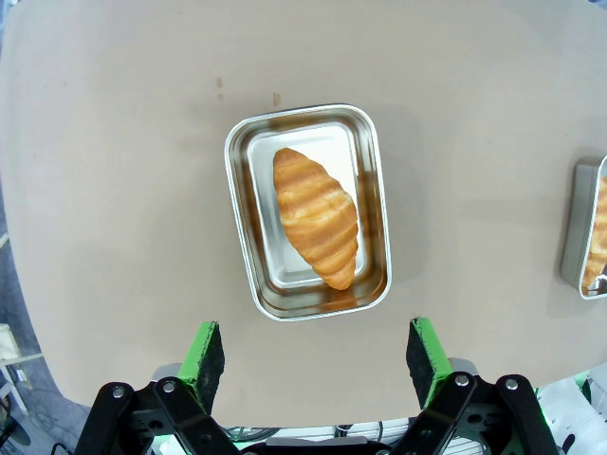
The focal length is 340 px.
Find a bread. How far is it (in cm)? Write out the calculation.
Position in the image: (317, 210)
Endpoints: (273, 164), (354, 260)
Size in pixels = sqrt((354 - 273)**2 + (260 - 164)**2) = 126 px
Real size ~ 11.7 cm
Distance = focal length * real size / size in pixels = 340 * 11.7 / 126 = 31.6 cm
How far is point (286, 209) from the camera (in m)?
0.303
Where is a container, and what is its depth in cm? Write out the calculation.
Position in the image: (336, 135)
Endpoints: (294, 109), (326, 315)
Size in pixels = sqrt((326 - 294)**2 + (315 - 109)**2) = 208 px
Real size ~ 19.5 cm
Distance = focal length * real size / size in pixels = 340 * 19.5 / 208 = 31.9 cm
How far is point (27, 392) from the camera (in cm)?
147.1
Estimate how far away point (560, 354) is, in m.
0.402
